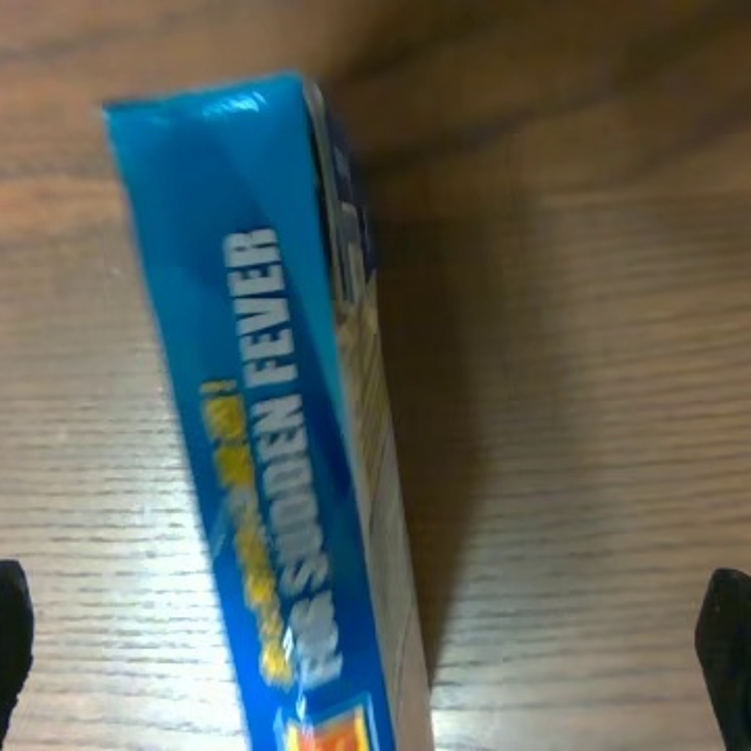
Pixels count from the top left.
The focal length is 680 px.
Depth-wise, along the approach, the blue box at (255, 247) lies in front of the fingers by 0.006m.
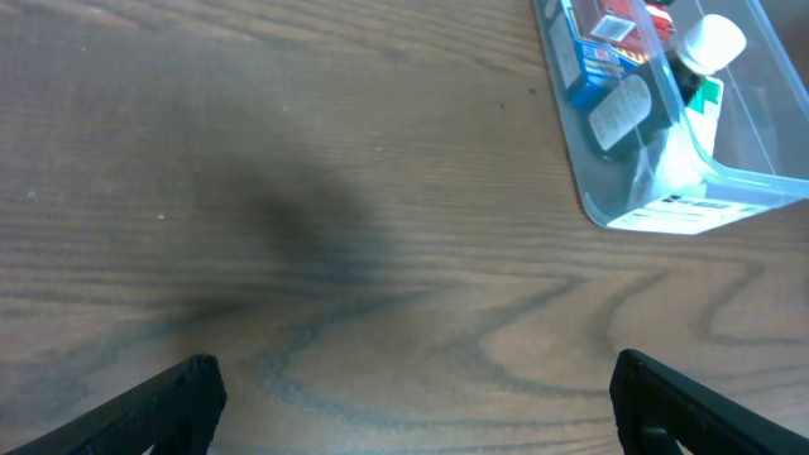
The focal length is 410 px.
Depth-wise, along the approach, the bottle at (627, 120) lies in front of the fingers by 0.219m.
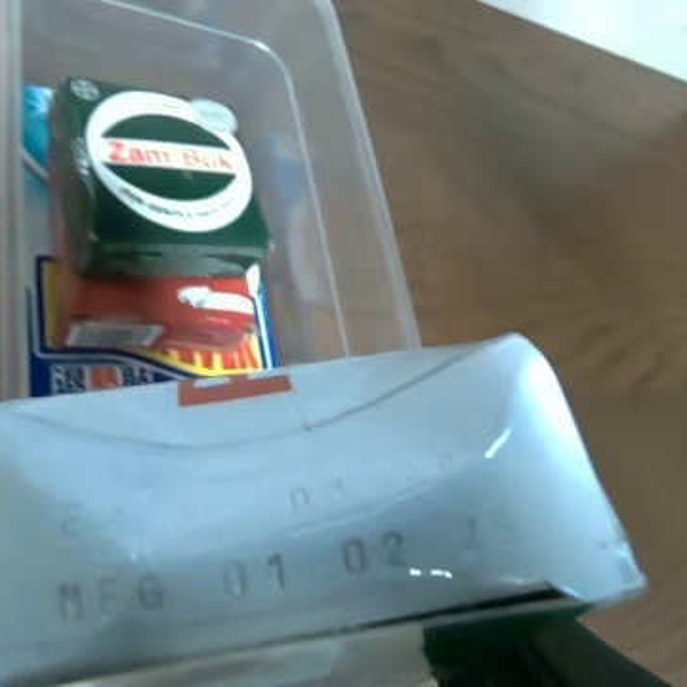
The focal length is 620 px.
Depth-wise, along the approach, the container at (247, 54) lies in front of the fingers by 0.231m.
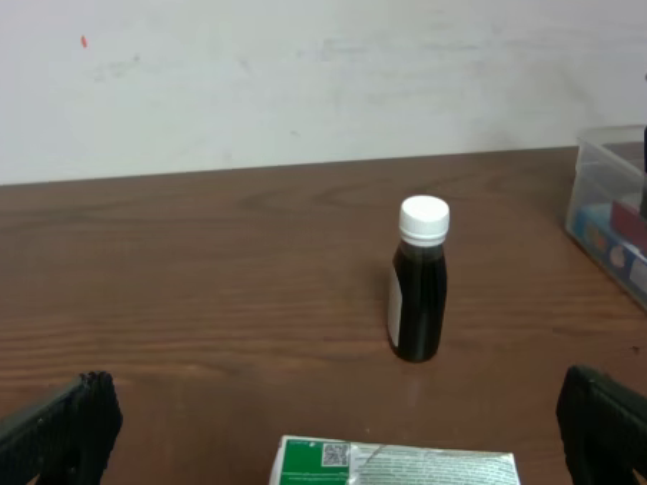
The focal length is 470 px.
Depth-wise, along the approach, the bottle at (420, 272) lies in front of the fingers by 0.178m.
